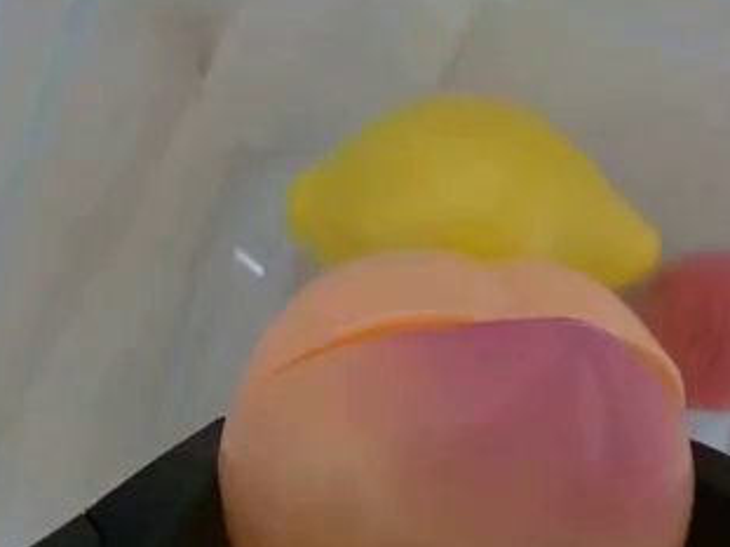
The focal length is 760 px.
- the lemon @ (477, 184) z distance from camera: 11.5 centimetres
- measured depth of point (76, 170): 16.6 centimetres
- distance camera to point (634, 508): 7.5 centimetres
